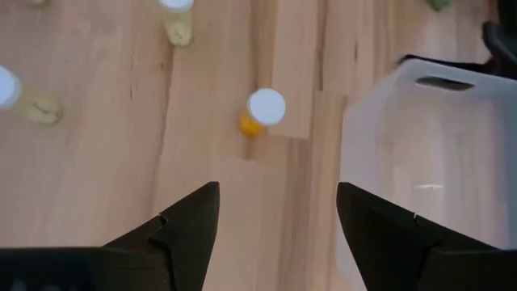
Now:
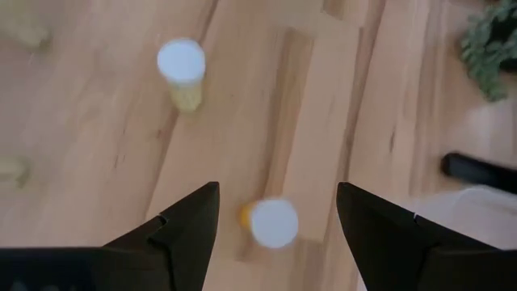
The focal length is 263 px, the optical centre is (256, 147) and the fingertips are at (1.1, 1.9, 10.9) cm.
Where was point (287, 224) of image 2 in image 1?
[277, 105]
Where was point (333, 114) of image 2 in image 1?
[304, 32]
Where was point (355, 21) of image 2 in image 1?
out of view
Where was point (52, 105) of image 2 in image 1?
[65, 51]
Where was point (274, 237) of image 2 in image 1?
[268, 112]
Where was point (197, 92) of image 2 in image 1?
[188, 24]
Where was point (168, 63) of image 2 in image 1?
out of view
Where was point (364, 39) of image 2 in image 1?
out of view
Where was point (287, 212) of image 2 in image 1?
[277, 98]
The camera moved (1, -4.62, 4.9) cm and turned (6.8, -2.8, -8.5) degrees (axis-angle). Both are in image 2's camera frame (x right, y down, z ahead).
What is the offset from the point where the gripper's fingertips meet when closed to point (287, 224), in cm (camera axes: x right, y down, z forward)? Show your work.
Same point in image 1: (277, 105)
Lens distortion: small
Corrected for the turn = (277, 105) rotated by (-6.8, 2.8, 8.5) degrees = (293, 141)
Parallax in y = 141 - 224 = -83 px
Pixels from centre = 141 - 147 = -6 px
Depth = (focal length * move down - pixels from centre * move ahead) / parallax = (263 * (-4.62) - (-6) * 4.9) / (-83) = (-1215.06 - (-29.4)) / (-83) = -1185.66 / (-83) = 14.3 cm
Right of the camera = (x - centre x) * depth / focal length = (287 - 256) * 14.3 / 263 = 1.7 cm
Down from the camera = (y - centre y) * depth / focal length = (224 - 147) * 14.3 / 263 = 4.2 cm
Offset = (right, down, depth) - fingertips = (1.7, 4.2, 14.3) - (1.1, 1.9, 10.9) = (0.6, 2.3, 3.4) cm
Between the fingers? no
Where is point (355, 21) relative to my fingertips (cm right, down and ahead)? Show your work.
Same point in image 1: out of view, so can't triangulate
Depth by eye ≈ 26.2 cm
Right of the camera ≈ 10.0 cm
Down from the camera ≈ -12.7 cm
Offset = (right, down, depth) - fingertips = (10.0, -12.7, 26.2) - (1.1, 1.9, 10.9) = (8.9, -14.6, 15.3) cm
Between the fingers? no
